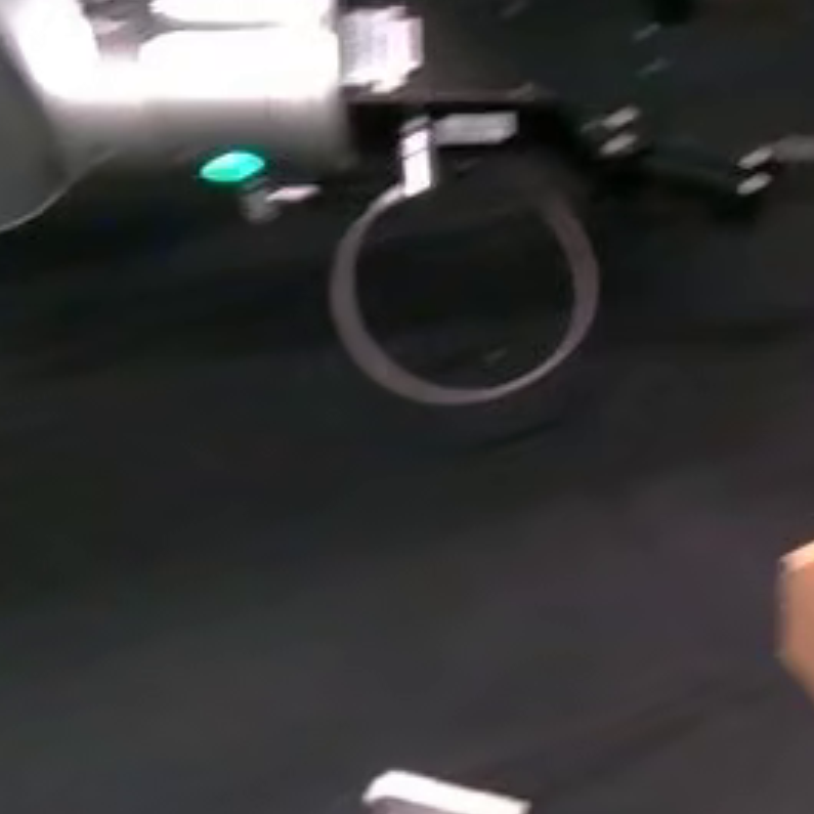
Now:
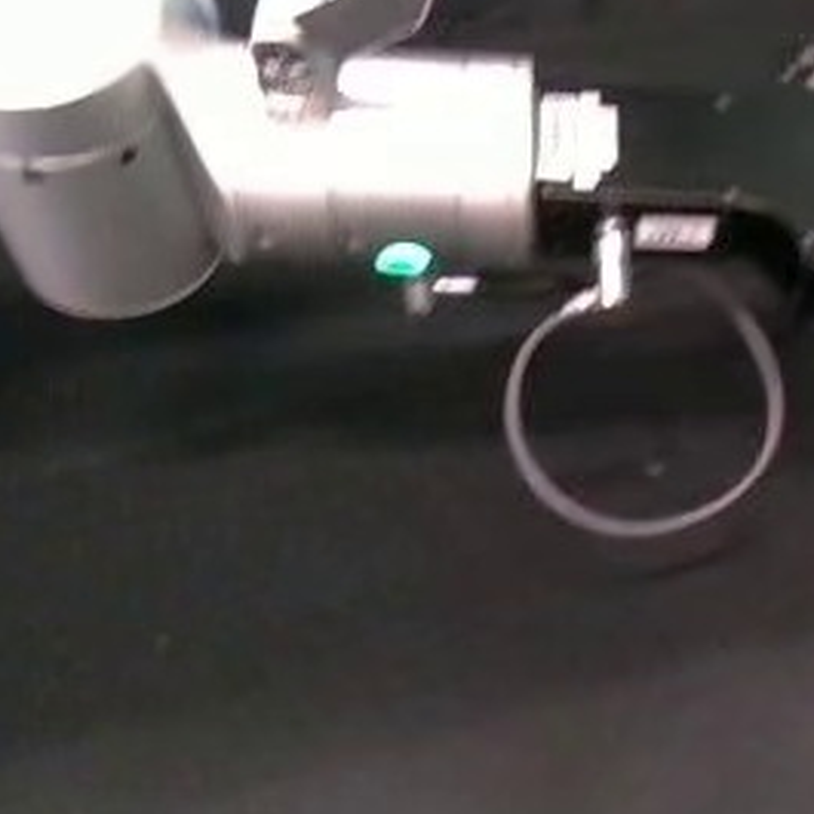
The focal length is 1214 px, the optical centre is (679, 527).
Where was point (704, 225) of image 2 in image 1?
[502, 120]
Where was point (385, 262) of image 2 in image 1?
[212, 170]
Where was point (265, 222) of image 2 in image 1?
[100, 137]
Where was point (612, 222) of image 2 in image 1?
[417, 121]
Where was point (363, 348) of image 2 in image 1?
[227, 267]
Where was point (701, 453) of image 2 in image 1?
[536, 337]
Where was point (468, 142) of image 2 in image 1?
[277, 53]
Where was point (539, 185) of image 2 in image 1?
[345, 90]
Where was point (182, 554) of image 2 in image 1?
[66, 457]
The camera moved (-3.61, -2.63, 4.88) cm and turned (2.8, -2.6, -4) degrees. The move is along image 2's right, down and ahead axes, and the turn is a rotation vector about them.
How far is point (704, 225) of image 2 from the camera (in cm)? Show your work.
Same point in image 1: (502, 120)
Lens distortion: small
With the camera's turn undone = (502, 120) rotated by (-2.8, 2.6, 4) degrees = (586, 178)
Disparity in x = 586 - 704 = -118 px
Pixels from centre = 586 - 679 = -93 px
Depth = (focal length * move right - pixels from centre * move ahead) / disparity = (1214 * (-3.61) - (-93) * 4.88) / (-118) = (-4382.54 - (-453.84)) / (-118) = -3928.7 / (-118) = 33.3 cm
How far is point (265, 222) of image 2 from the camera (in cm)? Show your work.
Same point in image 1: (100, 137)
Lens distortion: small
With the camera's turn undone = (100, 137) rotated by (-2.8, 2.6, 4) degrees = (200, 172)
Disparity in x = 200 - 265 = -65 px
Pixels from centre = 200 - 679 = -479 px
Depth = (focal length * move right - pixels from centre * move ahead) / disparity = (1214 * (-3.61) - (-479) * 4.88) / (-65) = (-4382.54 - (-2337.52)) / (-65) = -2045.02 / (-65) = 31.5 cm
